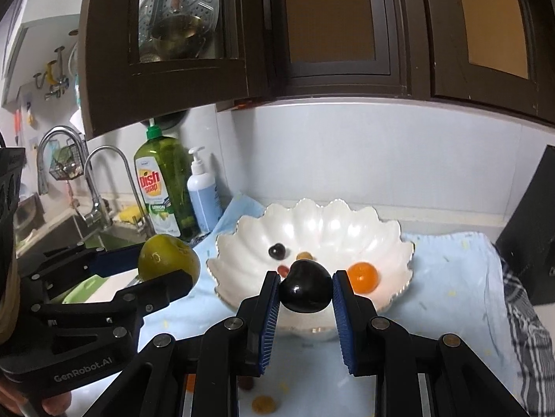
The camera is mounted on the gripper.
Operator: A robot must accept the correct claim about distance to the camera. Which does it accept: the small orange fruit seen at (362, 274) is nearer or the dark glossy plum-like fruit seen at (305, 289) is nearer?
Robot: The dark glossy plum-like fruit is nearer.
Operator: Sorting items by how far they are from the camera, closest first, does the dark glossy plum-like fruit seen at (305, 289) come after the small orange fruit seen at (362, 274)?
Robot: No.
